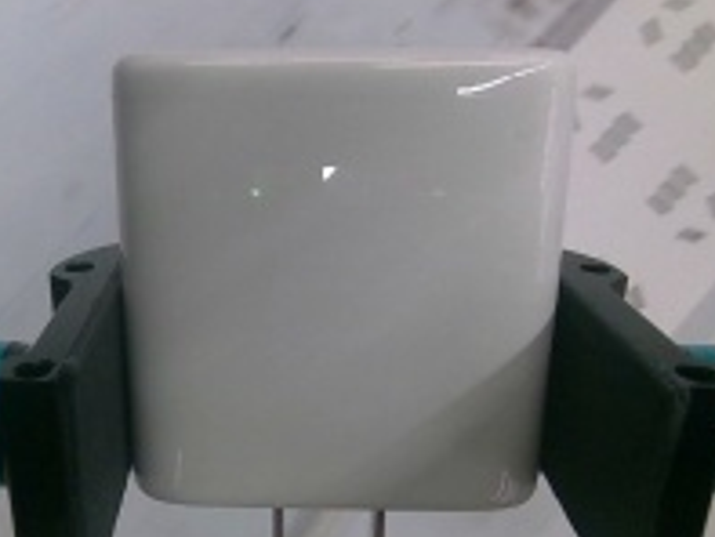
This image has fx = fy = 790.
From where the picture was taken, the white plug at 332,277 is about 8.8 cm away.
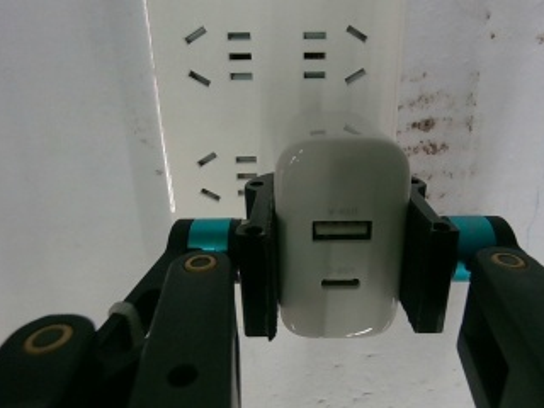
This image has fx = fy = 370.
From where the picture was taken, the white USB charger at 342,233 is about 9.2 cm away.
